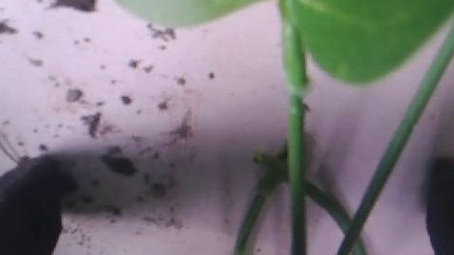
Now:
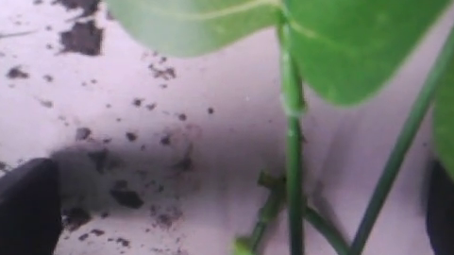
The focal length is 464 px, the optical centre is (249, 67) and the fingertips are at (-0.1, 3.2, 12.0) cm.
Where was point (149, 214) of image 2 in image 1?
[143, 183]
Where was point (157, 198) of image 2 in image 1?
[151, 166]
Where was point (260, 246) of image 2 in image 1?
[258, 220]
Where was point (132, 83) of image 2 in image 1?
[129, 43]
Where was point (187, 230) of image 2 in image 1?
[182, 200]
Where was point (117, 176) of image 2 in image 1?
[111, 141]
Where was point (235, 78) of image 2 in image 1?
[238, 42]
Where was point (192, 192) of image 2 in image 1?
[188, 160]
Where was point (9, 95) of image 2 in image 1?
out of view
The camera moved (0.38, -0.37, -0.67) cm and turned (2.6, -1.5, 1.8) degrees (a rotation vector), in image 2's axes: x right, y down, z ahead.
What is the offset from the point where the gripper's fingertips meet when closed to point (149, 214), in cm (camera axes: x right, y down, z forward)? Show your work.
Match in image 1: (143, 183)
Lens distortion: small
With the camera's turn undone = (143, 183) rotated by (-2.6, 1.5, -1.8) degrees = (158, 208)
Shift in x = 158 - 149 = 9 px, too small to triangulate
Depth: about 13.2 cm
Right of the camera = (x - centre x) * depth / focal length = (149 - 249) * 13.2 / 464 = -2.8 cm
Down from the camera = (y - centre y) * depth / focal length = (214 - 67) * 13.2 / 464 = 4.2 cm
Offset = (right, down, depth) - fingertips = (-2.8, 4.2, 13.2) - (-0.1, 3.2, 12.0) = (-2.7, 1.0, 1.2) cm
Between the fingers? maybe
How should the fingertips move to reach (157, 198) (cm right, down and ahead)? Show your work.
Match in image 1: (151, 166)
Lens distortion: small
With the camera's turn undone = (151, 166) rotated by (-2.6, 1.5, -1.8) degrees = (166, 191)
Shift in x = 166 - 157 = 9 px, too small to triangulate
Depth: about 12.9 cm
Right of the camera = (x - centre x) * depth / focal length = (157 - 249) * 12.9 / 464 = -2.6 cm
Down from the camera = (y - centre y) * depth / focal length = (198 - 67) * 12.9 / 464 = 3.6 cm
Offset = (right, down, depth) - fingertips = (-2.6, 3.6, 12.9) - (-0.1, 3.2, 12.0) = (-2.5, 0.4, 0.9) cm
Between the fingers? maybe
